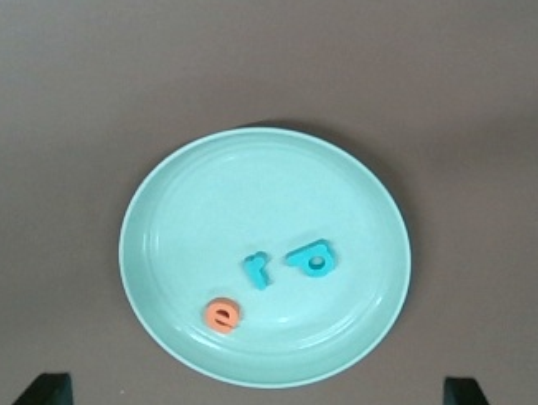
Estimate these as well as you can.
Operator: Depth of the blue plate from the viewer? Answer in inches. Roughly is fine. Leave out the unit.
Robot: 18
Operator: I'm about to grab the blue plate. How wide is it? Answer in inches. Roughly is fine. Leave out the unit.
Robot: 8
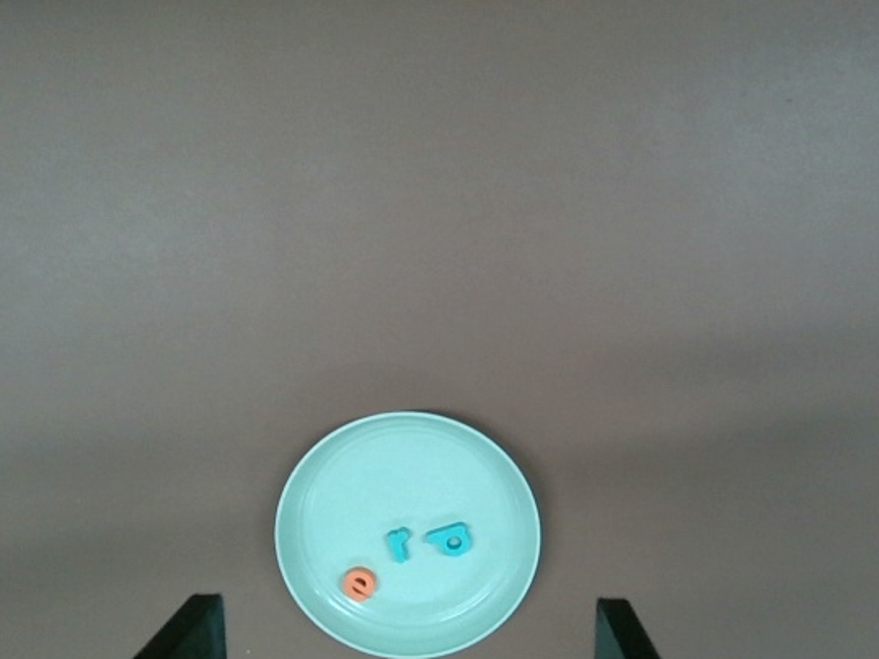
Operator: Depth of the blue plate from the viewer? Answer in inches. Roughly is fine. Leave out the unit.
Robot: 19
